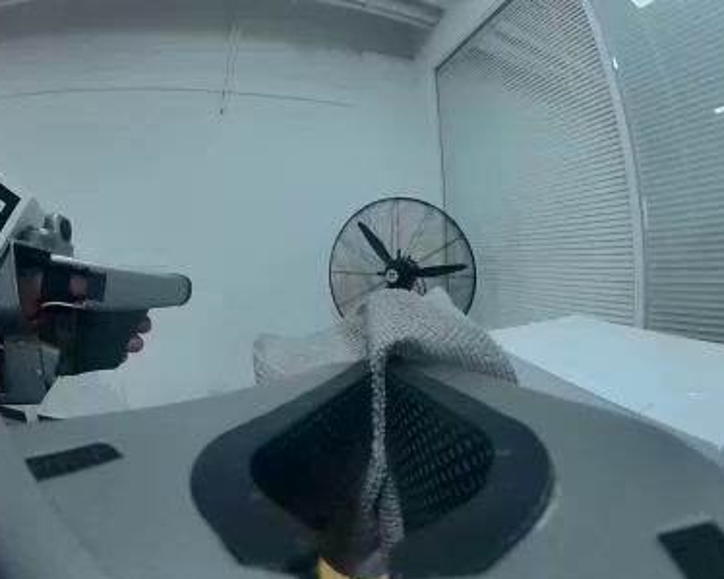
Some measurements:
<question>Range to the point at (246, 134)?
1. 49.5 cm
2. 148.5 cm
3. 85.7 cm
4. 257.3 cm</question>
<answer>2</answer>
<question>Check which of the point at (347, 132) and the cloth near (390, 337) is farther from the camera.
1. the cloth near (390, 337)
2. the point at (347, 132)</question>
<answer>2</answer>
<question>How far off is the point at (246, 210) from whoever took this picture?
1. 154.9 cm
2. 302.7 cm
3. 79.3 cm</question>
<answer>1</answer>
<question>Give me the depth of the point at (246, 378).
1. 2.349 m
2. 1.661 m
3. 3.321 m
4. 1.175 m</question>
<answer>2</answer>
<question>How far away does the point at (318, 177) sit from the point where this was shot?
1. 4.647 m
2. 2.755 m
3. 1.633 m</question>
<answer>3</answer>
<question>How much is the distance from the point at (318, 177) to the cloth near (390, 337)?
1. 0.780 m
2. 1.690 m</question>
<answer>2</answer>
